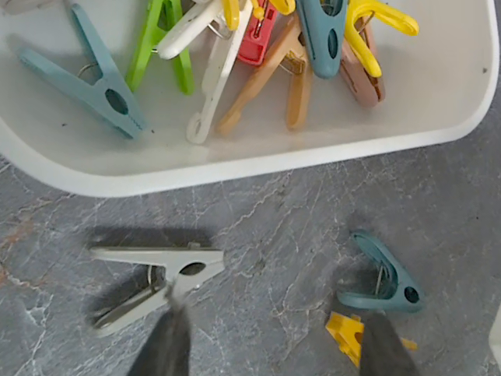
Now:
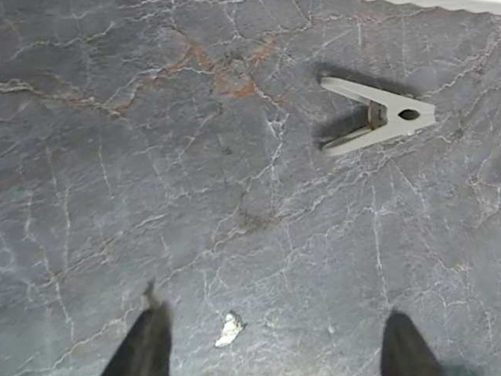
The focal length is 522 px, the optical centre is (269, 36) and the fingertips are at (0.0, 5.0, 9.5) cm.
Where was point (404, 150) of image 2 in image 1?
[198, 299]
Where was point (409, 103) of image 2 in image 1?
[193, 255]
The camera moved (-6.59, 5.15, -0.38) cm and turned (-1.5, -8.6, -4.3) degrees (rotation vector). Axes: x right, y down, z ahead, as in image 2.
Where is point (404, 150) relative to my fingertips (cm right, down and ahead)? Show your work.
Match in image 1: (198, 299)
Lens distortion: small
With the camera's turn undone = (198, 299) rotated by (1.5, 8.6, 4.3) degrees = (259, 276)
Shift in x = 259 - 404 = -145 px
Pixels from centre = 259 - 269 = -10 px
Depth = (focal length × move right - pixels from centre × move ahead) / shift = (522 × (-6.59) - (-10) × (-0.38)) / (-145) = (-3439.98 - 3.8) / (-145) = -3443.78 / (-145) = 23.8 cm
Right of the camera ≈ 6.1 cm
Down from the camera ≈ 4.8 cm
Offset = (right, down, depth) - fingertips = (6.1, 4.8, 23.8) - (0.0, 5.0, 9.5) = (6.1, -0.2, 14.3) cm
Between the fingers? no
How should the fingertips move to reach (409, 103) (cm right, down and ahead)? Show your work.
Match in image 1: (193, 255)
Lens distortion: small
With the camera's turn undone = (193, 255) rotated by (1.5, 8.6, 4.3) degrees = (257, 233)
Shift in x = 257 - 409 = -152 px
Pixels from centre = 257 - 269 = -12 px
Depth = (focal length × move right - pixels from centre × move ahead) / shift = (522 × (-6.59) - (-12) × (-0.38)) / (-152) = (-3439.98 - 4.56) / (-152) = -3444.54 / (-152) = 22.7 cm
Right of the camera ≈ 6.1 cm
Down from the camera ≈ 2.7 cm
Offset = (right, down, depth) - fingertips = (6.1, 2.7, 22.7) - (0.0, 5.0, 9.5) = (6.1, -2.3, 13.2) cm
Between the fingers? no
